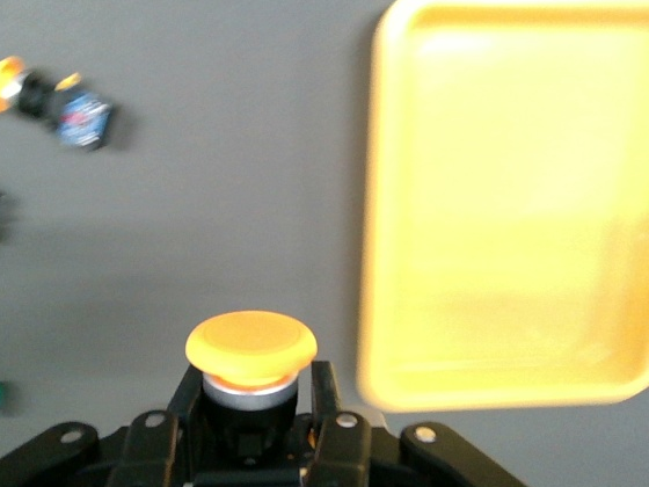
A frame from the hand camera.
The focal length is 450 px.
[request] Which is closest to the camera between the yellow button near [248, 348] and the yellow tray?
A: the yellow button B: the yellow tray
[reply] A
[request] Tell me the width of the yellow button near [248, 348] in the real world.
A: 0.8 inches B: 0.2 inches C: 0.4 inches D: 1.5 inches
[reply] D
